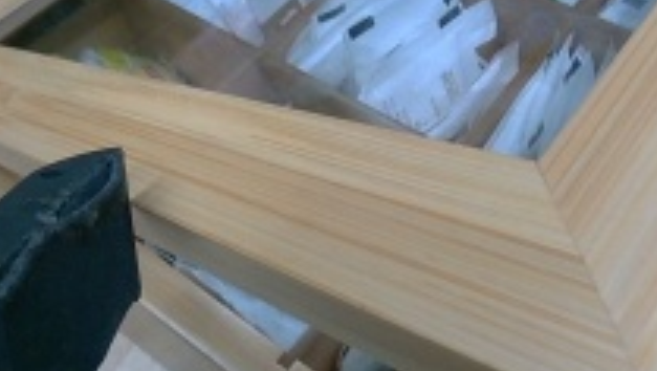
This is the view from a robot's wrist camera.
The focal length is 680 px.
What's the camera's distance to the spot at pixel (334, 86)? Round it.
Roughly 0.20 m.
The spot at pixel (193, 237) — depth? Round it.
Roughly 0.10 m.
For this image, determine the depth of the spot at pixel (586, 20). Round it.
Roughly 0.20 m.
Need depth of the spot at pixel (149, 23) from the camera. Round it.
Roughly 0.23 m.
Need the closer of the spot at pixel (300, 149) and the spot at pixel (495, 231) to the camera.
The spot at pixel (495, 231).
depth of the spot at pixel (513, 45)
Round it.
Roughly 0.21 m.
